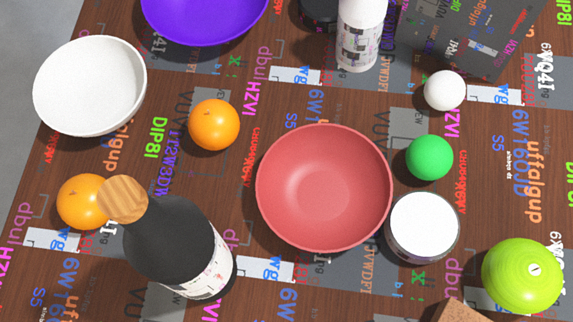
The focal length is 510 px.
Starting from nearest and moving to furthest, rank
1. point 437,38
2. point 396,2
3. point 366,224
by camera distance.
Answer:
1. point 366,224
2. point 437,38
3. point 396,2

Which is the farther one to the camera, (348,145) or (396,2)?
(396,2)

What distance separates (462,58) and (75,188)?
0.522 meters

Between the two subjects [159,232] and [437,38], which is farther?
[437,38]

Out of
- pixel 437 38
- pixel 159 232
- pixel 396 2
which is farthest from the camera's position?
pixel 396 2

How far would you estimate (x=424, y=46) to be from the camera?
703 millimetres

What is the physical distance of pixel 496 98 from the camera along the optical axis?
0.686 metres

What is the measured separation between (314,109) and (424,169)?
174mm

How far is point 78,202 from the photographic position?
0.593 m

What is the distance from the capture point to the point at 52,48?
1689mm

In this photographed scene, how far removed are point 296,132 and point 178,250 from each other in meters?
0.266

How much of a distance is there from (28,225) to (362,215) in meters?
0.426

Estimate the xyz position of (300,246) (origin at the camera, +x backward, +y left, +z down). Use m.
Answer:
(-0.579, -0.016, 0.098)

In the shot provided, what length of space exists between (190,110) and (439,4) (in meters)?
0.353

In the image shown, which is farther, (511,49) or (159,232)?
(511,49)

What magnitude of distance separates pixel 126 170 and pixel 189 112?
0.382ft

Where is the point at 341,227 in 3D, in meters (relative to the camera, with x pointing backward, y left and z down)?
(-0.623, -0.067, 0.081)

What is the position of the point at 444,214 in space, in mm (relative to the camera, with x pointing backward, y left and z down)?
(-594, -185, 63)

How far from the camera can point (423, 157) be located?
603 millimetres

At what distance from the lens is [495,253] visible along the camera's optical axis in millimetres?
554

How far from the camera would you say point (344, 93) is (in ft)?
2.295

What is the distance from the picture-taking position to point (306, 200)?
0.641 m

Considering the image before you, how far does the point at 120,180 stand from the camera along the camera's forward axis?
13.51 inches
